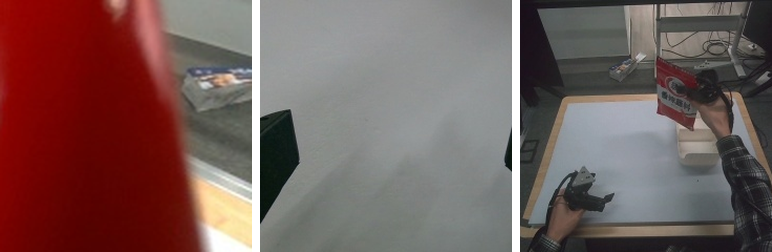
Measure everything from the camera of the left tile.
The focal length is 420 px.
Let me know the depth of the point at (204,121). In meters, please. Round it. Answer in a sentence. The range from the camera to the point at (204,121) is 1.4 meters.
Is the point at (206,72) more than 0.9 meters from where the picture was taken? Answer yes or no. yes
Camera-to-point at (206,130) range, in meters? Round it. Answer in a sentence. In camera coordinates, the point at (206,130) has a depth of 1.4 meters.
